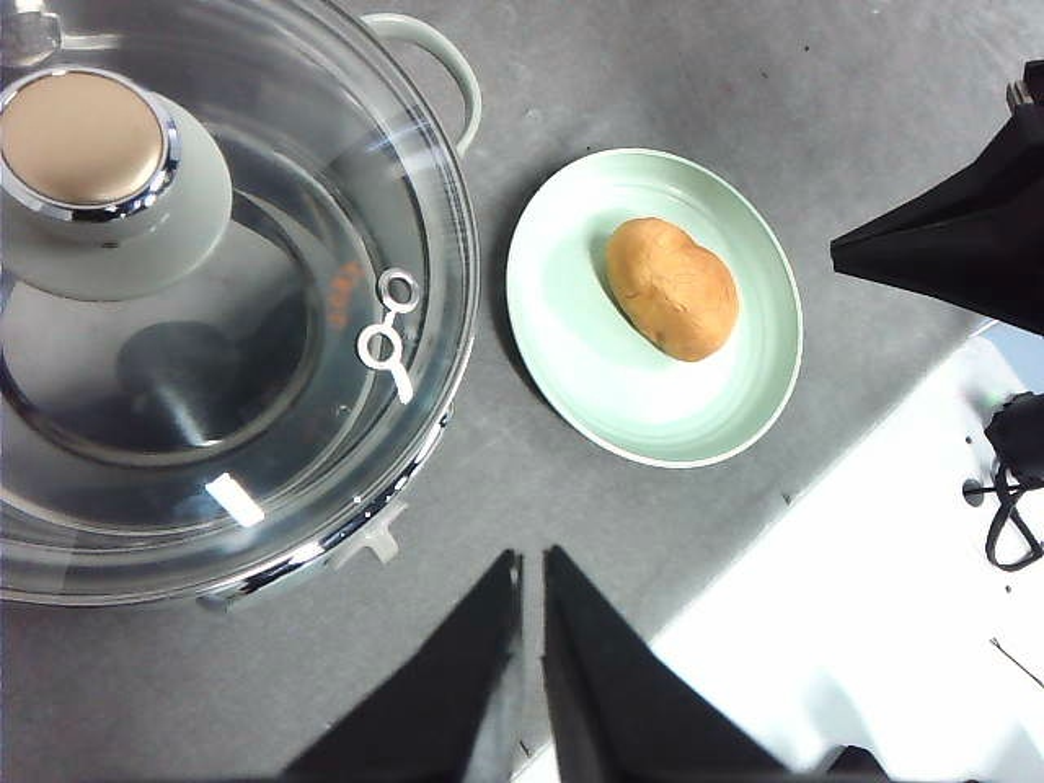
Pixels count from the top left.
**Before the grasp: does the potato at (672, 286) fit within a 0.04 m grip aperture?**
no

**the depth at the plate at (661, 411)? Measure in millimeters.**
460 mm

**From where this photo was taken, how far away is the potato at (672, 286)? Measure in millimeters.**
437 mm

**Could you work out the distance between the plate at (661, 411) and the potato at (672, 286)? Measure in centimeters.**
7.8 cm

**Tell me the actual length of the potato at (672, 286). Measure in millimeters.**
92 mm

